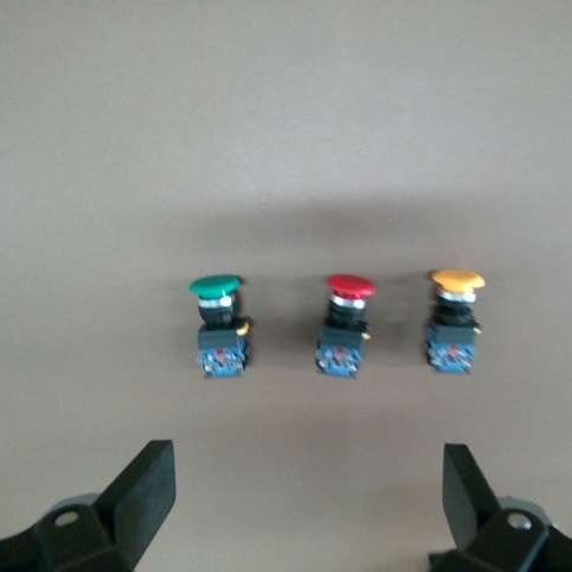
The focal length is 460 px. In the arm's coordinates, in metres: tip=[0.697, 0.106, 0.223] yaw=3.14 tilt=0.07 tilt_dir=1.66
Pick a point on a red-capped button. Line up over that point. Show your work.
Red-capped button: pixel (347, 286)
Where the gripper would land: (326, 311)
Gap right in the picture ≈ 0.017 m
Gap up in the picture ≈ 0.024 m
Picture right, in the arm's axes = (cos(yaw), sin(yaw)) = (cos(3.14), sin(3.14)) = (-1.000, 0.002)
Picture up, in the arm's axes = (-sin(yaw), cos(yaw)) = (-0.002, -1.000)
Move = gap right × picture right + gap up × picture up = 0.017 × (-1.000, 0.002) + 0.024 × (-0.002, -1.000) = (-0.017, -0.024) m
Target = tip + move = (0.697, 0.106) + (-0.017, -0.024) = (0.680, 0.082) m
Length of the move = √((-0.017)² + (-0.024)²) = 0.029 m
Lined up to begin with (within 0.02 m)? 0.029 ≥ 0.02, so no
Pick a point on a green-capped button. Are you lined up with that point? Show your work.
Green-capped button: pixel (217, 286)
Where the gripper would land: (326, 311)
Gap right in the picture ≈ -0.083 m
Gap up in the picture ≈ 0.026 m
Picture right, in the arm's axes = (cos(yaw), sin(yaw)) = (cos(3.14), sin(3.14)) = (-1.000, 0.002)
Picture up, in the arm's axes = (-sin(yaw), cos(yaw)) = (-0.002, -1.000)
Move = gap right × picture right + gap up × picture up = -0.083 × (-1.000, 0.002) + 0.026 × (-0.002, -1.000) = (0.083, -0.026) m
Target = tip + move = (0.697, 0.106) + (0.083, -0.026) = (0.780, 0.080) m
Length of the move = √(0.083² + (-0.026)²) = 0.087 m
Lined up (within 0.02 m)? 0.087 ≥ 0.02, so no
